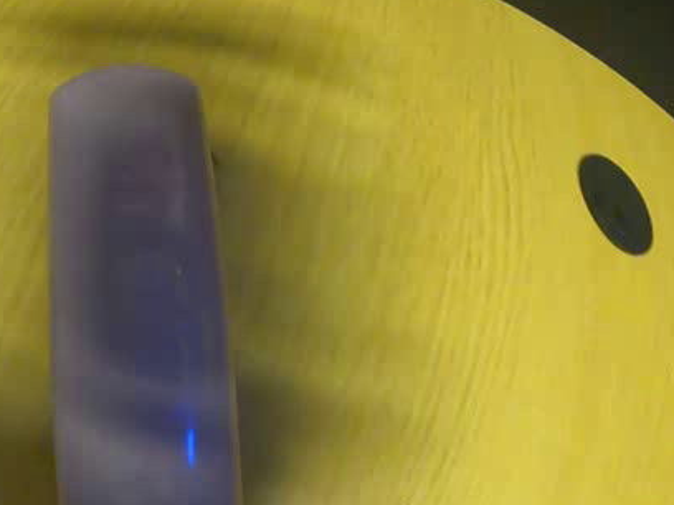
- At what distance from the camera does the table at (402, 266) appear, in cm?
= 17.7
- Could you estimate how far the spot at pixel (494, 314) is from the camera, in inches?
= 7.4
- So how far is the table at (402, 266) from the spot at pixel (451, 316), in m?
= 0.025
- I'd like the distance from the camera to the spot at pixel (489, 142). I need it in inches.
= 8.5
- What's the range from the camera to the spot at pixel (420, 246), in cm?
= 18.2
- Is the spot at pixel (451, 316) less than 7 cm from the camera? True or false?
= False.
